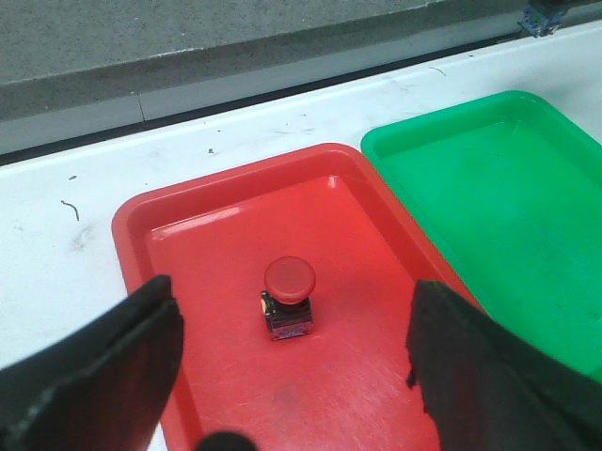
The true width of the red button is 36 millimetres.
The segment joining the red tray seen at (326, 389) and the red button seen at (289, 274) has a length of 99 millimetres.
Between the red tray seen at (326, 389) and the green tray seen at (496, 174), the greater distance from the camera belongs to the green tray.
